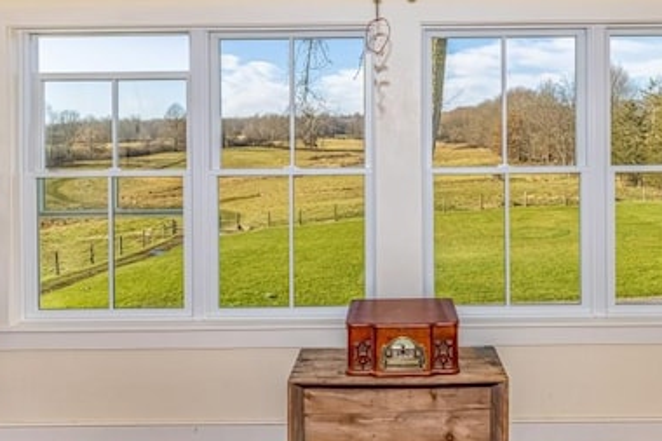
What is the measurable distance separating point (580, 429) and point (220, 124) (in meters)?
2.31

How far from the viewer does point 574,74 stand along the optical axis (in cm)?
277

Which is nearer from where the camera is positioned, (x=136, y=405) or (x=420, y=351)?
(x=420, y=351)

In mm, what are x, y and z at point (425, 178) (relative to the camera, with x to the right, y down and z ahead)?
(473, -209, 2876)

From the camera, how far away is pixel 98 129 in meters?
3.09

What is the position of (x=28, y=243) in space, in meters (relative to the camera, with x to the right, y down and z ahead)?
(-1.48, 0.10, 3.15)

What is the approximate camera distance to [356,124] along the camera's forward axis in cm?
296

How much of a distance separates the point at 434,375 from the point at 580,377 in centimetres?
87

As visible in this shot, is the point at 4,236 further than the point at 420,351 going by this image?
Yes

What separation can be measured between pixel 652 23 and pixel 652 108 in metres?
0.42

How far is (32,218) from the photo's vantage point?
3.13m

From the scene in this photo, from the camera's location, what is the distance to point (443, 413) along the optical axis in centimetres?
268

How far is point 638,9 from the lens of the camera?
2.58 m

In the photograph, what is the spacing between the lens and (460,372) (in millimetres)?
2502

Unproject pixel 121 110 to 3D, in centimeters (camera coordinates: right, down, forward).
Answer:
(-104, -56, 306)

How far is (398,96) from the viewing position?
9.13ft

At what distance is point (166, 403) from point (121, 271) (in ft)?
2.26

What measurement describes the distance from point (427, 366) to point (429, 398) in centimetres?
27

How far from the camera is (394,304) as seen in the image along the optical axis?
2.74m

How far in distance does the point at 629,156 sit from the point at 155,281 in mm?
2470
